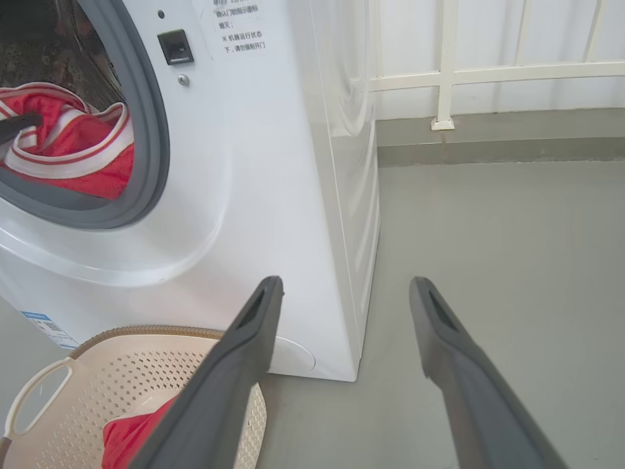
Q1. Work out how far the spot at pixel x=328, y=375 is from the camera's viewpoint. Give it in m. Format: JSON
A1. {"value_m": 0.469}

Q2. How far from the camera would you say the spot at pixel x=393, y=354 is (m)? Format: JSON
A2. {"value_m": 0.522}

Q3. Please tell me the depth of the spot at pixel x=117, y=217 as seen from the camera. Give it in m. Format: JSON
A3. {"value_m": 0.393}

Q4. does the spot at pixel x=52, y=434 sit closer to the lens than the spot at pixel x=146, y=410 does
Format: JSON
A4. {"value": true}

